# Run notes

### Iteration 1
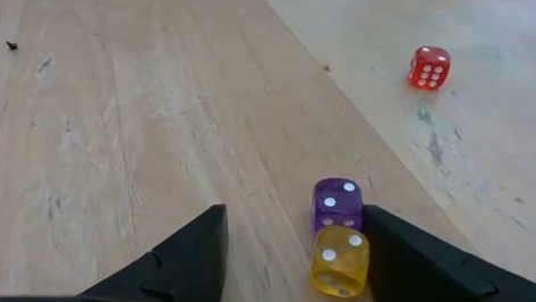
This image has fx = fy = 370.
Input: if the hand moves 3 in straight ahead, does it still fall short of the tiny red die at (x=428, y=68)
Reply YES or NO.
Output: NO

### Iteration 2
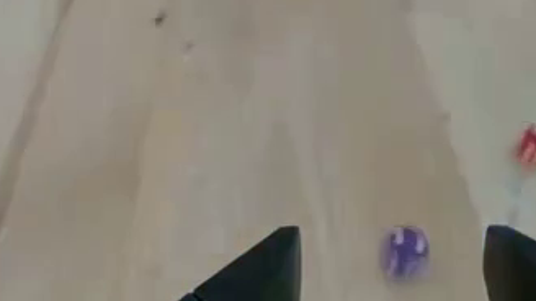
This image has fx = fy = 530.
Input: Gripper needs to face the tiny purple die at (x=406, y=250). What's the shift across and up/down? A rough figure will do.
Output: 1 in right, 2 in down
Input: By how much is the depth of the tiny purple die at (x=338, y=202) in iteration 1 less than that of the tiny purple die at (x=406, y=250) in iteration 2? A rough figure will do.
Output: 4 in
